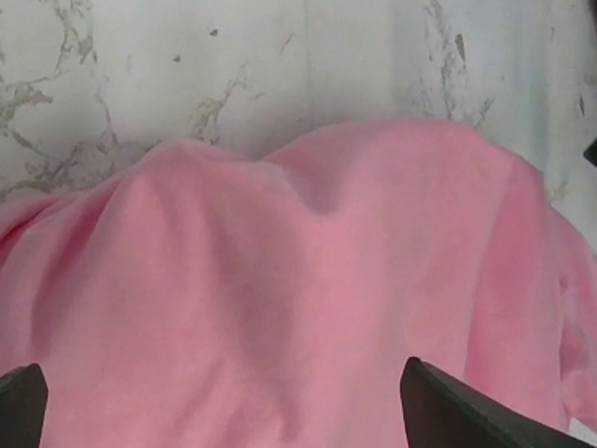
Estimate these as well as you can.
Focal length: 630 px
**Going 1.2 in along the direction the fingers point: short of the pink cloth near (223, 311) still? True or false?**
True.

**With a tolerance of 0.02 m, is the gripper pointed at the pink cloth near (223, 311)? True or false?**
False.

